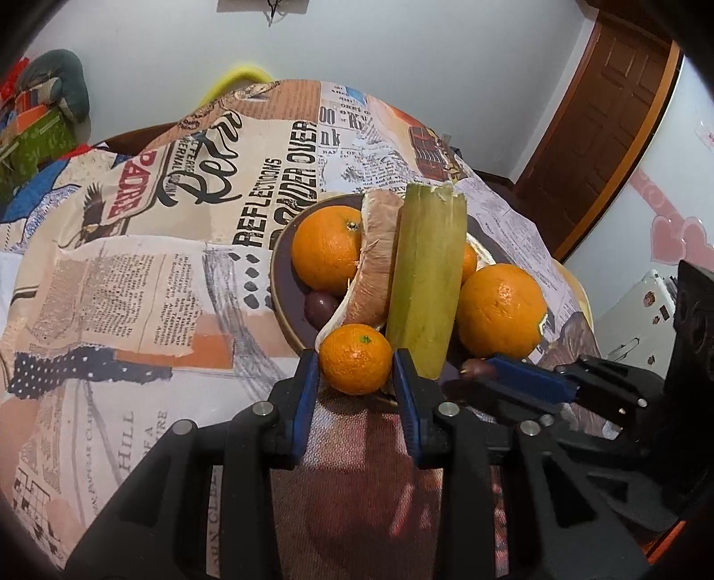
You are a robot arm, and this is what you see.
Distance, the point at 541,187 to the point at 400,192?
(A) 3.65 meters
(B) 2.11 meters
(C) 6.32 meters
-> B
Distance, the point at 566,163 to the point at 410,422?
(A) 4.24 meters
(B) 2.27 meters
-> B
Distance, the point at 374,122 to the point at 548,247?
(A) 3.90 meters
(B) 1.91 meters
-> B
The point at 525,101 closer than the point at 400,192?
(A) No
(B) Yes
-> A
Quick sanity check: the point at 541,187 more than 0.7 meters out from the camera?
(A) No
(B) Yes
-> B
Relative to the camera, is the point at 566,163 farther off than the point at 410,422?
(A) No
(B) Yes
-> B
